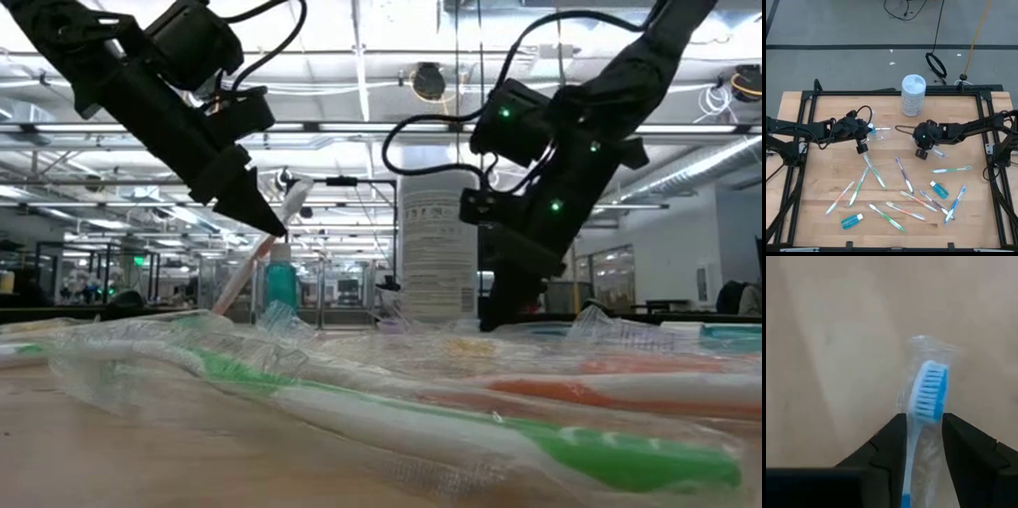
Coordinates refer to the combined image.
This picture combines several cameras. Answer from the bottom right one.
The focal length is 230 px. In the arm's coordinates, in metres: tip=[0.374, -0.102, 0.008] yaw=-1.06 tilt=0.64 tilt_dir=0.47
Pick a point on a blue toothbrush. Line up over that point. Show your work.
Blue toothbrush: at (928, 392)
Where the gripper would land: (923, 421)
Gap right in the picture ≈ 0.002 m
Gap up in the picture ≈ 0.013 m
Picture right, in the arm's axes = (cos(yaw), sin(yaw)) = (cos(-1.06), sin(-1.06)) = (0.489, -0.872)
Picture up, in the arm's axes = (-sin(yaw), cos(yaw)) = (0.872, 0.489)
Move = gap right · picture right + gap up · picture up = 0.002 · (0.489, -0.872) + 0.013 · (0.872, 0.489) = (0.012, 0.005) m
Goal = tip + move = (0.374, -0.102) + (0.012, 0.005) = (0.386, -0.097) m
Distance to move = √(0.012² + 0.005²) = 0.013 m
Already lined up (within 0.02 m)? 0.013 < 0.02, so yes
